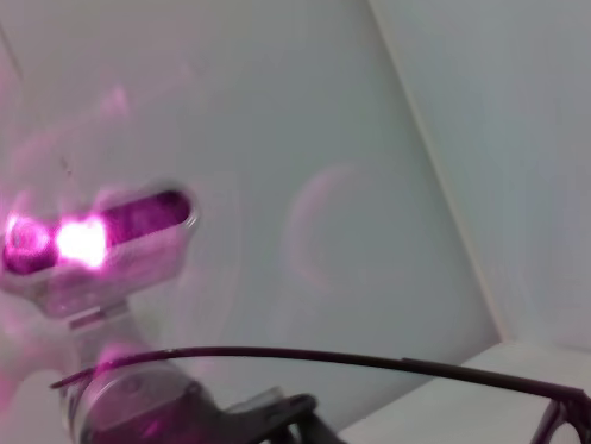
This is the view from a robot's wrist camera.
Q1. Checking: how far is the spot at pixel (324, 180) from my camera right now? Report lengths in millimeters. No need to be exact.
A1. 741

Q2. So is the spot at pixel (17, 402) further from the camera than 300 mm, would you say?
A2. yes

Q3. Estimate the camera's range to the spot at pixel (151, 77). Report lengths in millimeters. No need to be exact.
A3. 697

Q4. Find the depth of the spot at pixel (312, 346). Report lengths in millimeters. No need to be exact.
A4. 741

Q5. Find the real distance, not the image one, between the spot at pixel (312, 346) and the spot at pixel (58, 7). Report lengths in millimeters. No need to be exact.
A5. 400

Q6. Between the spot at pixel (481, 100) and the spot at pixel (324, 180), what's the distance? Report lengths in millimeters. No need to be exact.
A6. 178

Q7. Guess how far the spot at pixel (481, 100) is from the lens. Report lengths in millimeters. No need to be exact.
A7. 653

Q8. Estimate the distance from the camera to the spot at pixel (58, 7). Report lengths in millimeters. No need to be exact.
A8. 677

